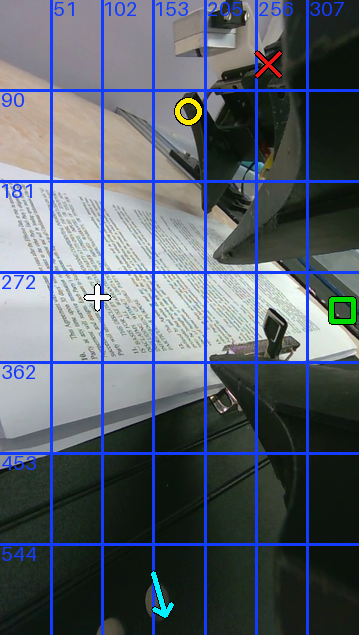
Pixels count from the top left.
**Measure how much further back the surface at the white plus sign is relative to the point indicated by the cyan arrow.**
0.087 meters

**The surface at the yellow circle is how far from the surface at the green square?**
0.282 meters

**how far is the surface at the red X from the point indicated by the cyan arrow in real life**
0.376 meters

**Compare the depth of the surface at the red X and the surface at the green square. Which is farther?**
The surface at the green square

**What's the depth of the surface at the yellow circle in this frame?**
0.338 meters

